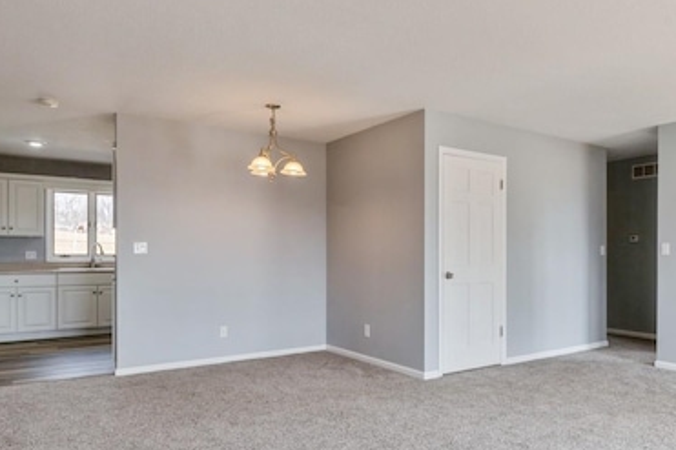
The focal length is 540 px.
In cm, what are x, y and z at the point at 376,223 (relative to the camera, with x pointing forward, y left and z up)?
(570, -43, 1)

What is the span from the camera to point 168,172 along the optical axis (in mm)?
5815

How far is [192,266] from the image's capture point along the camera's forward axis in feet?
19.3

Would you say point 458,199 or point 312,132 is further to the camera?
point 312,132

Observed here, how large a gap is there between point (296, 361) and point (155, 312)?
145 cm

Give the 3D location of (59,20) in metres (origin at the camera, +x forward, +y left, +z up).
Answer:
(3.57, 1.57, 1.16)

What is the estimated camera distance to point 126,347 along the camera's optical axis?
5461 millimetres

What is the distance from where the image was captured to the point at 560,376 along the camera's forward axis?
4.76m

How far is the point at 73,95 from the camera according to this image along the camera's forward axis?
515 cm

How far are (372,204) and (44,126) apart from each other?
3600 millimetres

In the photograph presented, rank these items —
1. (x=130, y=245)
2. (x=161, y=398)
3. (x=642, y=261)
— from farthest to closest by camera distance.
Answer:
(x=642, y=261) > (x=130, y=245) > (x=161, y=398)

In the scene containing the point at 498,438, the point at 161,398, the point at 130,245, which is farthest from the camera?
the point at 130,245

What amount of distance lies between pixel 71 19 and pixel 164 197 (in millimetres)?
2428

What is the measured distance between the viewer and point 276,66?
410 cm

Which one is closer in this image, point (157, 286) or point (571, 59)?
point (571, 59)

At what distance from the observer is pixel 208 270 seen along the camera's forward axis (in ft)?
19.5

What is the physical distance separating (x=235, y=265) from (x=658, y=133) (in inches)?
183

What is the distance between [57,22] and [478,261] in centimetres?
376

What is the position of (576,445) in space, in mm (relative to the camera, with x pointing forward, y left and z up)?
(2960, -1415, -1312)

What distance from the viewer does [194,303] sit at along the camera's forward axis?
5.85 metres

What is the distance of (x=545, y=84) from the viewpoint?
4176mm

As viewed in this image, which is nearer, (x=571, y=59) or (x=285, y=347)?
(x=571, y=59)

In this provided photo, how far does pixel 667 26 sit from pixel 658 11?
9.1 inches
